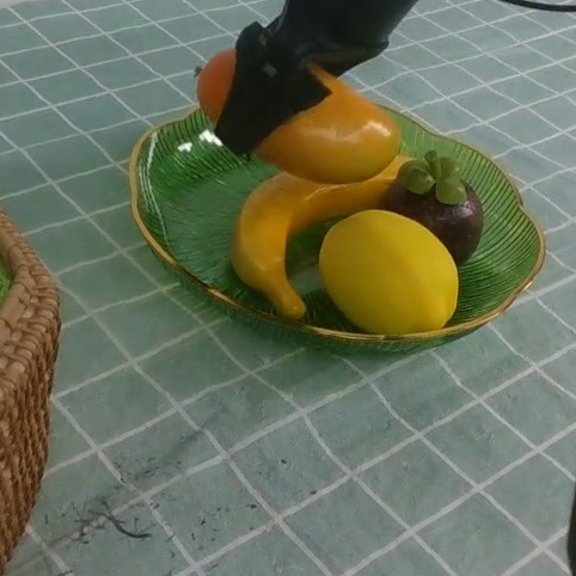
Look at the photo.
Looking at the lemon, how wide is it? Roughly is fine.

I'd estimate 7 centimetres.

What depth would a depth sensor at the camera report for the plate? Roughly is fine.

Its depth is about 69 centimetres.

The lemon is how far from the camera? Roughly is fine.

The lemon sits about 57 centimetres away.

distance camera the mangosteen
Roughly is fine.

Roughly 63 centimetres.

